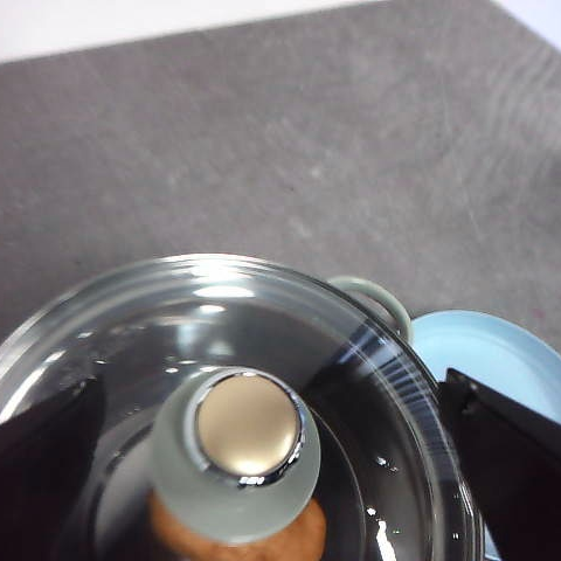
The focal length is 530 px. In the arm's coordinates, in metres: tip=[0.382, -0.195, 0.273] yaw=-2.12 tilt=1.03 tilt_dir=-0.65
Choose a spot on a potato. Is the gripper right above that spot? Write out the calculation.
Potato: pixel (293, 539)
Spot straight below the gripper: (240, 482)
Offset right in the picture ≈ 0.035 m
Offset up in the picture ≈ 0.002 m
Picture right, in the arm's axes = (cos(yaw), sin(yaw)) = (cos(-2.12), sin(-2.12)) = (-0.522, -0.853)
Picture up, in the arm's axes = (-sin(yaw), cos(yaw)) = (0.853, -0.522)
Move = offset right * picture right + offset up * picture up = 0.035 * (-0.522, -0.853) + 0.002 * (0.853, -0.522) = (-0.017, -0.031) m
New position = tip + move = (0.382, -0.195) + (-0.017, -0.031) = (0.365, -0.226) m
Length of the move = sqrt((-0.017)^2 + (-0.031)^2) = 0.035 m
Lined up (within 0.02 m)? 0.035 >= 0.02, so no
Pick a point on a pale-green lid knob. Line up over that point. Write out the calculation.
Pale-green lid knob: pixel (236, 450)
Spot straight below the gripper: (240, 482)
Offset right in the picture ≈ -0.002 m
Offset up in the picture ≈ 0.011 m
Picture right, in the arm's axes = (cos(yaw), sin(yaw)) = (cos(-2.12), sin(-2.12)) = (-0.522, -0.853)
Picture up, in the arm's axes = (-sin(yaw), cos(yaw)) = (0.853, -0.522)
Move = offset right * picture right + offset up * picture up = -0.002 * (-0.522, -0.853) + 0.011 * (0.853, -0.522) = (0.010, -0.004) m
New position = tip + move = (0.382, -0.195) + (0.010, -0.004) = (0.392, -0.199) m
Length of the move = sqrt(0.010^2 + (-0.004)^2) = 0.011 m
Lined up already (within 0.02 m)? 0.011 < 0.02, so yes
